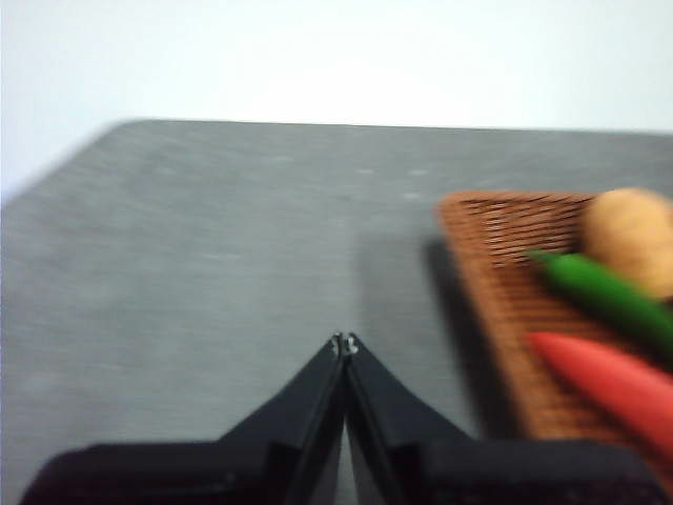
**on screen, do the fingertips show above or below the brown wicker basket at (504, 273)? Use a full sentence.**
The fingertips appear below the brown wicker basket at (504, 273) in the frame.

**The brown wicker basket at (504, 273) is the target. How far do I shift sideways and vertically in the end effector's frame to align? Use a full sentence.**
The sideways and vertical offset from the gripper's axis to the brown wicker basket at (504, 273) is 5.0 inches right and 3.1 inches down.

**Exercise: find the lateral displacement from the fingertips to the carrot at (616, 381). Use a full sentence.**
I need to move sideways to line up with the carrot at (616, 381), and the move is 5.7 inches right.

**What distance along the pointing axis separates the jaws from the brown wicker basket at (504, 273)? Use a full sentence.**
The along-axis distance from the fingertips to the brown wicker basket at (504, 273) works out to 9.9 inches.

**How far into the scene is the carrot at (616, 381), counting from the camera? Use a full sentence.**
Looking through the camera, the carrot at (616, 381) is about 10.1 inches away.

